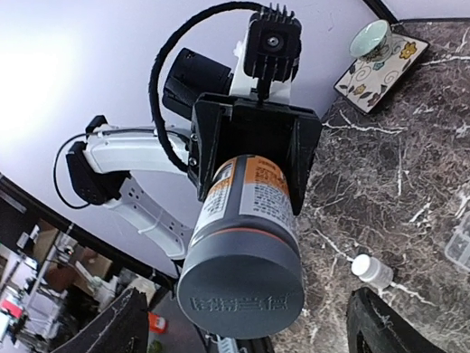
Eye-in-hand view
To pan the camera from the small white bottle at pixel (368, 268) toward the grey cap at pixel (239, 290), which way should it not turn, right or left? -> right
If a tool sweeps the small white bottle at pixel (368, 268) leftward in the camera image, does the small white bottle at pixel (368, 268) get closer to the grey cap at pixel (239, 290)? -> yes
